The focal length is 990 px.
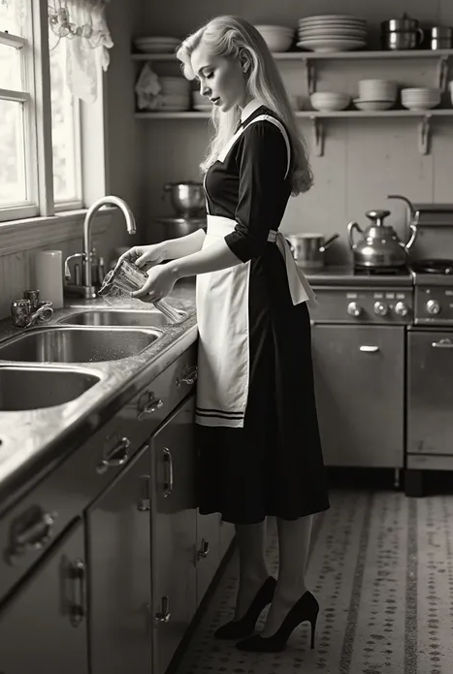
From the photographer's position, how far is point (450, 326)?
4.05 metres

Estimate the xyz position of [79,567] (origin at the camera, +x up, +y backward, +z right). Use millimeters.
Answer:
(-412, -1771, -263)

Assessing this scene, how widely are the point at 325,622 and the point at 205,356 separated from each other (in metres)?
0.97

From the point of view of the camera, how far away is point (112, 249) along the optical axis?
4.13 m

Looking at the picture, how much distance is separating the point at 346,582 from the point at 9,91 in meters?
1.95

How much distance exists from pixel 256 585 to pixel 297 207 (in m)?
2.22

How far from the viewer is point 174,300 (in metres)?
3.37

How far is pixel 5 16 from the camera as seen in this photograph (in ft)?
10.3

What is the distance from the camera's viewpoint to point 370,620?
10.0 feet

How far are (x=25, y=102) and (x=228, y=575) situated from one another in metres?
1.74

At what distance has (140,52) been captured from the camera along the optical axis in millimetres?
4477

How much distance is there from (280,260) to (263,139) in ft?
1.11

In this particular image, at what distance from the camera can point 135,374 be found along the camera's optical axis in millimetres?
2150

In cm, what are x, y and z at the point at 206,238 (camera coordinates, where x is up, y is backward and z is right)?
(27, -269, -6)

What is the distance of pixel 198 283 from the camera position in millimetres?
2684

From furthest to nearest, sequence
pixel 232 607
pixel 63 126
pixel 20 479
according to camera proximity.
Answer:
1. pixel 63 126
2. pixel 232 607
3. pixel 20 479

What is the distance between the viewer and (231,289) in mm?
2590

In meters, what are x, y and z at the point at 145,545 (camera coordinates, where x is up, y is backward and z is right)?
(-0.48, -2.29, -0.19)

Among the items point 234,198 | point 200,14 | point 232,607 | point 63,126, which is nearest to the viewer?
point 234,198

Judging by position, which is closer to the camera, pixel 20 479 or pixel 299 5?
pixel 20 479

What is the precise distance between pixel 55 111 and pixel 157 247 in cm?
124

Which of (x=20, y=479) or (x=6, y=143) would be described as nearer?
(x=20, y=479)
